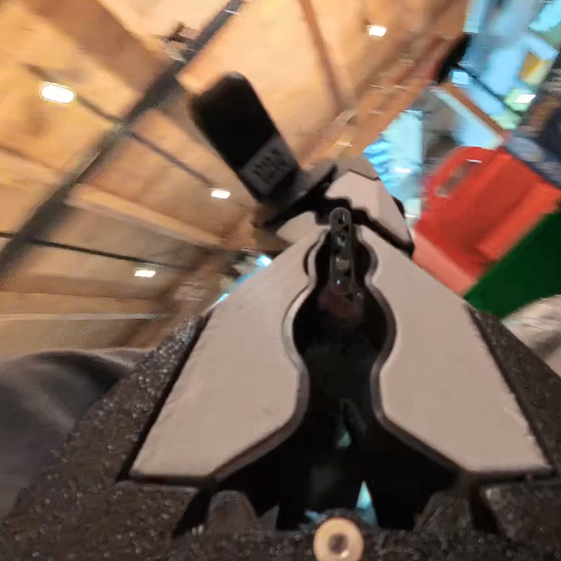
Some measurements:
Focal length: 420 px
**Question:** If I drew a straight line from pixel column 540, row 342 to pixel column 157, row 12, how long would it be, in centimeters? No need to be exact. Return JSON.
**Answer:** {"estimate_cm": 335}

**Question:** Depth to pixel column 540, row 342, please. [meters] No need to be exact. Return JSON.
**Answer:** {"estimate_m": 0.45}

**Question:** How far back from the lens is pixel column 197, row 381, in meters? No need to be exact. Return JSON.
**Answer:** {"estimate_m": 0.08}

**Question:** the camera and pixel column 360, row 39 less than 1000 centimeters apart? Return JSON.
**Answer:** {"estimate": true}

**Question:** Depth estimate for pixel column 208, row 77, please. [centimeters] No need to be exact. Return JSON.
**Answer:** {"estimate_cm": 371}

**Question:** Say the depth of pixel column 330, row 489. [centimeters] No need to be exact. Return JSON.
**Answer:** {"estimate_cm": 27}

